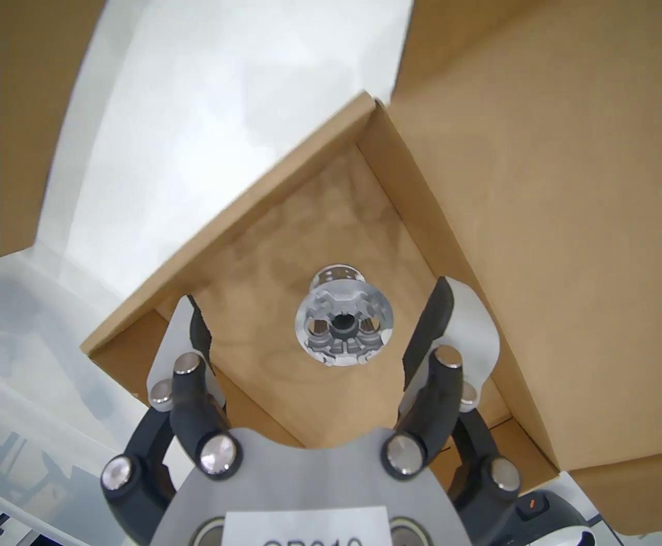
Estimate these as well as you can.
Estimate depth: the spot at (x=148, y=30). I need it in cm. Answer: about 14 cm
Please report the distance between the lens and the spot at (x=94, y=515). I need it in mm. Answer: about 353 mm
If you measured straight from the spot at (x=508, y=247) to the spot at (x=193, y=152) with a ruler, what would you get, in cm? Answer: about 20 cm
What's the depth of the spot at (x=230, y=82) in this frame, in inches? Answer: about 6 in
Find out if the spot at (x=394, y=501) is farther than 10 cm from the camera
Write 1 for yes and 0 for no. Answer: 0
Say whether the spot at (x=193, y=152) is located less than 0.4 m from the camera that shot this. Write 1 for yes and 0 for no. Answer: 1
